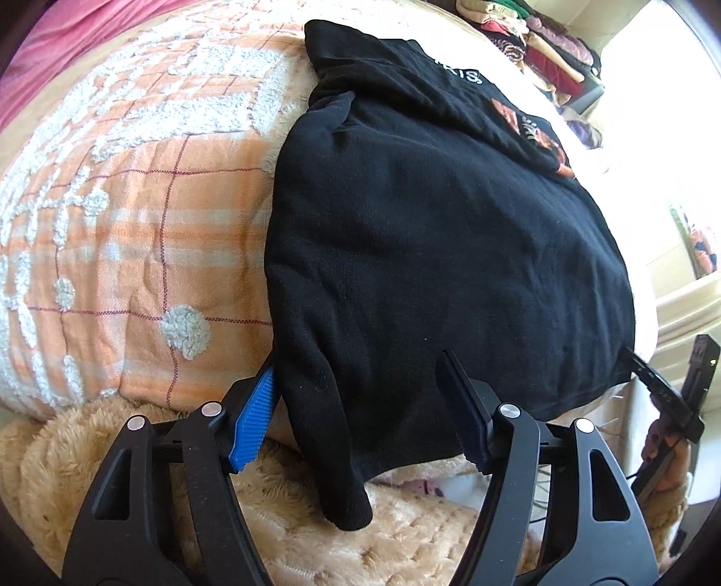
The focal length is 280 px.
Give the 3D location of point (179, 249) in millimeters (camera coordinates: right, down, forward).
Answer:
(-80, -17, 104)

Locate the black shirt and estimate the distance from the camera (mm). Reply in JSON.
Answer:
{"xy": [428, 226], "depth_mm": 133}

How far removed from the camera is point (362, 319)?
120 mm

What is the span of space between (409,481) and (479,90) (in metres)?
0.438

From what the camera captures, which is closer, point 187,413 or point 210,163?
point 187,413

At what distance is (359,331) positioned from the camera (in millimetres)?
118

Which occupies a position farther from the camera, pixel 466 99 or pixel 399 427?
pixel 466 99

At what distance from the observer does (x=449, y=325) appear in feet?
0.444

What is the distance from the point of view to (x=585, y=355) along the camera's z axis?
18.1 cm

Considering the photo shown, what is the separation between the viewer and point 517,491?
40 mm

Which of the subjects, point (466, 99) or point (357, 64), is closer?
point (357, 64)

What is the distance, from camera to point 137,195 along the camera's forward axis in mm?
100

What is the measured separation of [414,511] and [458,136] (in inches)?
10.47

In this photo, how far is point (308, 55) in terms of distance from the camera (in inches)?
7.39

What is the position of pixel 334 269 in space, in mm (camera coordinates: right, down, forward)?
(-10, -7, 114)

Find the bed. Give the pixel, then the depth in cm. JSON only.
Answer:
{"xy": [135, 203], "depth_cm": 9.9}

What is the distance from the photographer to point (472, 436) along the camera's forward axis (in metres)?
0.069

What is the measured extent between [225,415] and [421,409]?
93 mm
